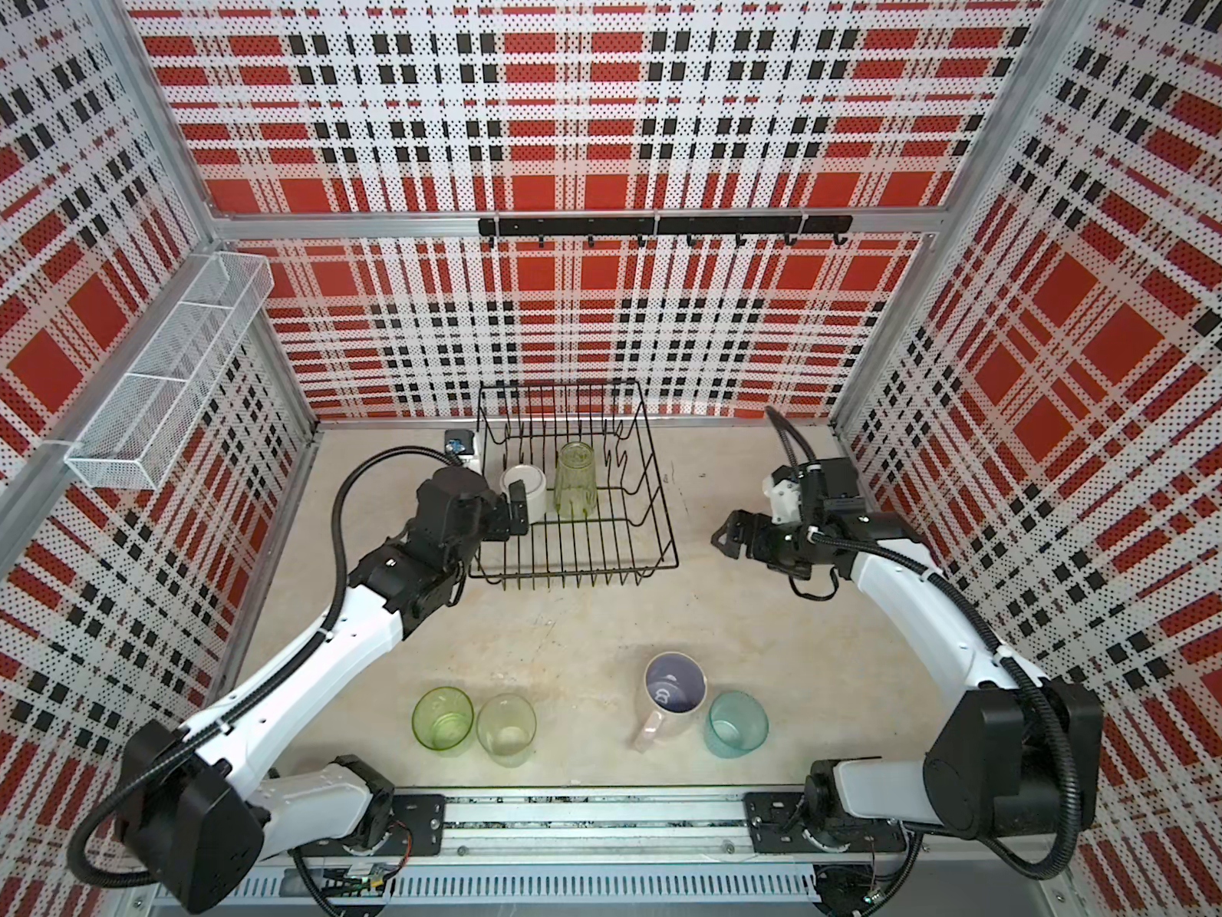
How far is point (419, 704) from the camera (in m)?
0.766
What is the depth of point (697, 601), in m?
0.972
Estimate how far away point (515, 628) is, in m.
0.935
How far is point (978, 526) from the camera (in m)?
0.881
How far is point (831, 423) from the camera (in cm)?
126.0
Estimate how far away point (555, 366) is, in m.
1.190
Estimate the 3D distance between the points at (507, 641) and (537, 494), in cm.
24.9
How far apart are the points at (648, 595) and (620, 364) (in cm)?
49.7
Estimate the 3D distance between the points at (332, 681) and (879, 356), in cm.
111.1
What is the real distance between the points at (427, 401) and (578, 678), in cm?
69.3
